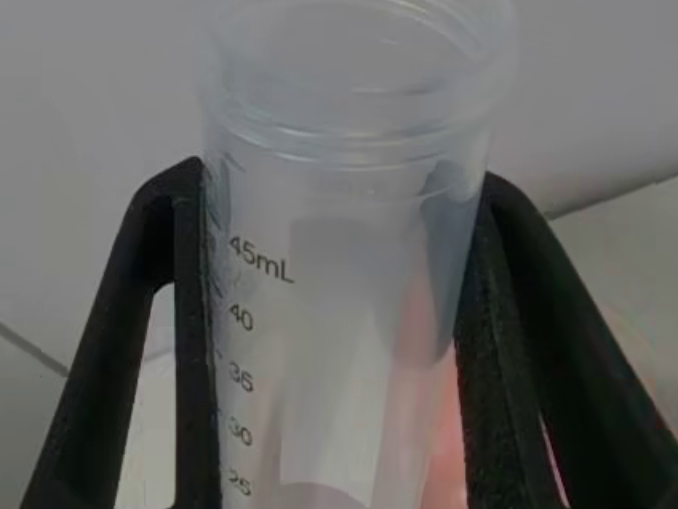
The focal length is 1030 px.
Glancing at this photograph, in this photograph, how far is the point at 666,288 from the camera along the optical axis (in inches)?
15.91

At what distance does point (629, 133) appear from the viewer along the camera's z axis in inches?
15.90

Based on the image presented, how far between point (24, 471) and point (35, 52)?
363 mm

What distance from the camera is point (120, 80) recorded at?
348 millimetres

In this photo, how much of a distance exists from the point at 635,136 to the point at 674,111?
1.7cm

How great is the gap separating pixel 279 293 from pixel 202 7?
0.758ft

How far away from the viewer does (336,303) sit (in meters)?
0.113

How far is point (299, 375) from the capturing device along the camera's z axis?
4.72 inches

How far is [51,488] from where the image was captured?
81 millimetres

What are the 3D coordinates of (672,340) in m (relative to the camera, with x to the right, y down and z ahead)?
(0.121, 0.031, 0.393)

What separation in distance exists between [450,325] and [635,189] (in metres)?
0.328

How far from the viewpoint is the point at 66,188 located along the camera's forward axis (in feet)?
1.268

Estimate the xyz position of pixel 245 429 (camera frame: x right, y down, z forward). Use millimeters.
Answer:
(-12, 21, 127)

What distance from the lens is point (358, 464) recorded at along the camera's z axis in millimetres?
129

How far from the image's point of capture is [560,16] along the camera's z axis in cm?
35.0

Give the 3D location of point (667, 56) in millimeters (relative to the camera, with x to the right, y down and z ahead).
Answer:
(114, -70, 373)
